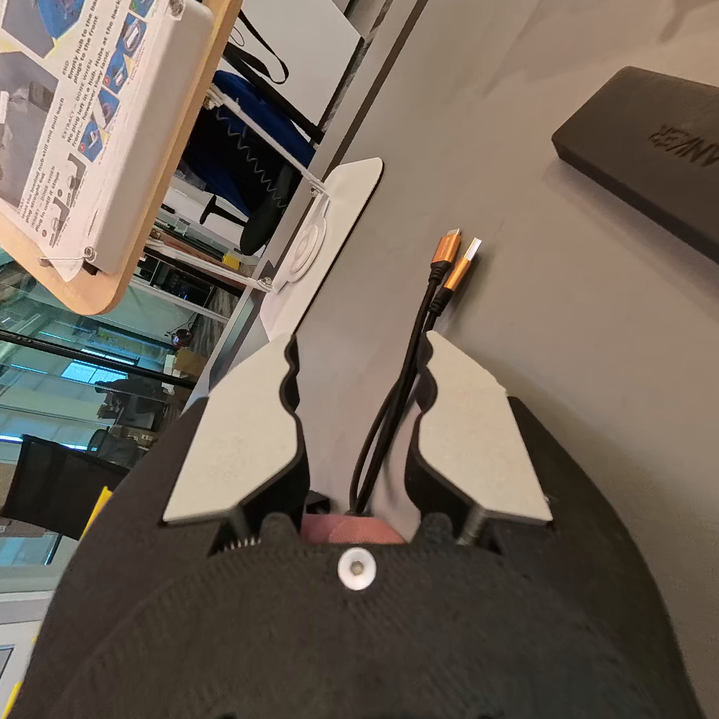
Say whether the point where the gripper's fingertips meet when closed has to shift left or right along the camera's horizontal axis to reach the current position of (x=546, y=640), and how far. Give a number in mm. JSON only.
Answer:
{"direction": "right", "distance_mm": 26}

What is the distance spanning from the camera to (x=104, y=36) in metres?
0.242

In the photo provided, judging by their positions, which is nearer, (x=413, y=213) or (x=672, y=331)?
(x=672, y=331)

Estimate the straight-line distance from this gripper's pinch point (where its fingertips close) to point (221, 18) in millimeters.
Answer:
267

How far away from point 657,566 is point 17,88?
1.704 ft

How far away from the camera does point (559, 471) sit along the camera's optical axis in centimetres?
6.8

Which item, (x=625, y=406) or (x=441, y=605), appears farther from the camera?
(x=625, y=406)

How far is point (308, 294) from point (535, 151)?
22.0 centimetres

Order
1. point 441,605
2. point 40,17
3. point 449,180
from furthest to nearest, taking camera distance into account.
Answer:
point 40,17 > point 449,180 > point 441,605

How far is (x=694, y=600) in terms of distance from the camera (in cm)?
7.0

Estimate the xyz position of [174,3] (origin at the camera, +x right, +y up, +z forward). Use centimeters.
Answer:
(-12.5, 24.1, 20.4)

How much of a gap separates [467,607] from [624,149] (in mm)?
150

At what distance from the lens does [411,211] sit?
22.4 cm

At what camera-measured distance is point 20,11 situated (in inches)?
10.18

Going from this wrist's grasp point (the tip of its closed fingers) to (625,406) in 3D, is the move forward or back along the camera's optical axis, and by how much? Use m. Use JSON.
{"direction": "back", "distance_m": 0.051}

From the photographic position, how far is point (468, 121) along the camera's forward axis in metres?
0.206

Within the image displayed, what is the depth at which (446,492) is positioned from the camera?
65mm

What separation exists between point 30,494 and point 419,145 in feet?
4.952

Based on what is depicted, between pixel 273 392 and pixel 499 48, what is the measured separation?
0.918 ft

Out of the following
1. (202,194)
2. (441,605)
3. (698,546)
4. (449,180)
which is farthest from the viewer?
(202,194)

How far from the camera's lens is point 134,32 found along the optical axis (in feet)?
0.760

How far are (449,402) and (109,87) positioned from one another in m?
0.362

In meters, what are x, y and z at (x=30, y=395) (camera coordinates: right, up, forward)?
(-5.288, -0.576, 4.854)

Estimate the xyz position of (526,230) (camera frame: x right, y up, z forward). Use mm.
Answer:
(78, 60, 141)

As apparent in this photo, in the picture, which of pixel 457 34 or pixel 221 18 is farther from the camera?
pixel 457 34

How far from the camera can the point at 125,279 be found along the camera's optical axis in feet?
0.921

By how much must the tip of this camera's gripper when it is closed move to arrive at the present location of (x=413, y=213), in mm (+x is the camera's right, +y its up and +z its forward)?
(40, 97, 78)
